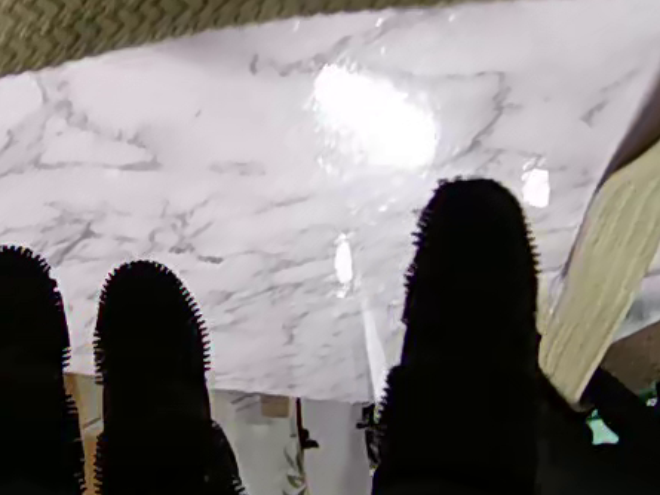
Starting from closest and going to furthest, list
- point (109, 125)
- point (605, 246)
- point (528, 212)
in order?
1. point (109, 125)
2. point (528, 212)
3. point (605, 246)

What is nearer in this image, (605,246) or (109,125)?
(109,125)

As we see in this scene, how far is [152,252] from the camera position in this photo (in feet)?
1.199

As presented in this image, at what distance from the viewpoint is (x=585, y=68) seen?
0.798ft

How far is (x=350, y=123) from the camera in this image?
259 millimetres

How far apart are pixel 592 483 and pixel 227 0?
0.441m

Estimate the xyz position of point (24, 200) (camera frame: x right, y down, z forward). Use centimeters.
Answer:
(-11.3, -1.7, 28.6)

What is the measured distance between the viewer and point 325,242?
14.99 inches

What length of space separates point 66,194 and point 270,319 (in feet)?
0.850

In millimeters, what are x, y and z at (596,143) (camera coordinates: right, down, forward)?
(91, -37, 299)

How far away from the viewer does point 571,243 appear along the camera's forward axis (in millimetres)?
423

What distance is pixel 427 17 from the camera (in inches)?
8.01

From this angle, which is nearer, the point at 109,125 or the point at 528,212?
the point at 109,125

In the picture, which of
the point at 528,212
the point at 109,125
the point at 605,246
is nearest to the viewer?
the point at 109,125

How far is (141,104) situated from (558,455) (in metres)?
0.387

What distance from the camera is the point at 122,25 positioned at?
0.489ft

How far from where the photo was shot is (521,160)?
307 millimetres

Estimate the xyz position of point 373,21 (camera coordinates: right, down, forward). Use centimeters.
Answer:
(1.0, -5.6, 20.1)

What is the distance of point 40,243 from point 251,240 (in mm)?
92

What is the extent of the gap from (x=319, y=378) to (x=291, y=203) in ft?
1.653

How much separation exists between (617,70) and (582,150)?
0.199 feet

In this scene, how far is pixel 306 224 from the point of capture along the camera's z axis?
0.353 metres
